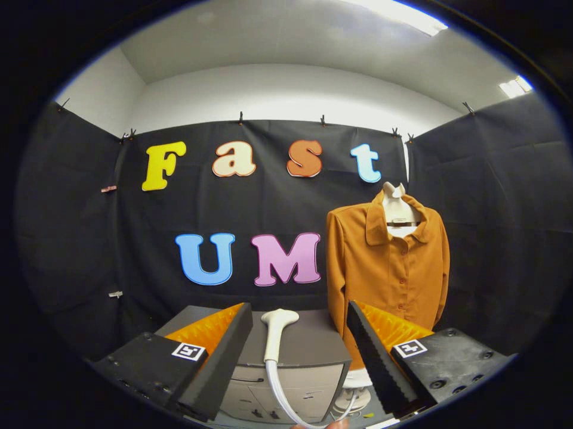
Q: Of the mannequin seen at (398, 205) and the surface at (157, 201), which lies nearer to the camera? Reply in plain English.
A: Measured from the camera, the closer of the mannequin seen at (398, 205) and the surface at (157, 201) is the mannequin seen at (398, 205).
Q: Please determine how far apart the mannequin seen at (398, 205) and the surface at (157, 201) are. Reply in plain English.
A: The straight-line distance between the mannequin seen at (398, 205) and the surface at (157, 201) is 1138 millimeters.
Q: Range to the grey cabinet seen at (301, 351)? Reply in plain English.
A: Relative to the camera, the grey cabinet seen at (301, 351) sits at a depth of 374 millimeters.
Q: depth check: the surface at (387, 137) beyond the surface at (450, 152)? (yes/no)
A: Yes.
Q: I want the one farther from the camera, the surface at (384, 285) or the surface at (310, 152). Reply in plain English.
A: Of the pair the surface at (384, 285) and the surface at (310, 152), the one farther out is the surface at (310, 152).
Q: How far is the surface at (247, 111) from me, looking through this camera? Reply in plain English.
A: From the look of it, the surface at (247, 111) is 1067 millimeters from the camera.
